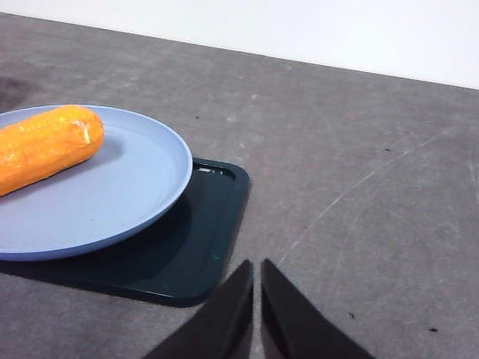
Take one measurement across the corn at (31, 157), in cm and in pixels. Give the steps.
Real size ≈ 4.7 cm
Opposite edges: (18, 122), (41, 180)
Size in pixels = √((41 − 18)² + (180 − 122)²) = 62 px
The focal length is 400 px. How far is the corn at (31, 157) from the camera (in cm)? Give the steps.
Distance = focal length × real size / size in pixels = 400 × 4.7 / 62 = 30.3 cm
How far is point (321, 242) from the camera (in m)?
0.314
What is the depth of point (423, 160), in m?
0.454
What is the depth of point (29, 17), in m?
0.735
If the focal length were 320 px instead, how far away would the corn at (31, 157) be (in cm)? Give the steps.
Distance = focal length × real size / size in pixels = 320 × 4.7 / 62 = 24.3 cm
